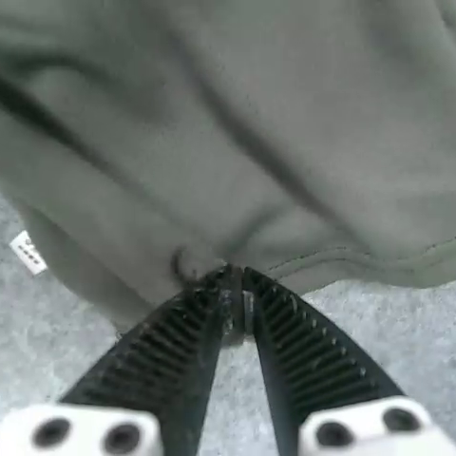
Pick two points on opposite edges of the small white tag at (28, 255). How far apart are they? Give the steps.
Actual size ≈ 1.7 cm
Edge pixels: (17, 236), (38, 273)
Apparent size = sqrt((38 - 17)^2 + (273 - 236)^2) = 43 px
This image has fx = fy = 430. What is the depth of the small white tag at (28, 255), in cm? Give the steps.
Distance from the camera = focal length * actual size / apparent size = 430 * 1.7 / 43 = 17.0 cm
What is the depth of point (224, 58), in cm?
13.4
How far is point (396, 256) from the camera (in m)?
0.162
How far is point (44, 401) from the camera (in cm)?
20.4
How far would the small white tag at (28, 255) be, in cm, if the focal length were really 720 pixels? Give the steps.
Distance from the camera = focal length * actual size / apparent size = 720 * 1.7 / 43 = 28.5 cm
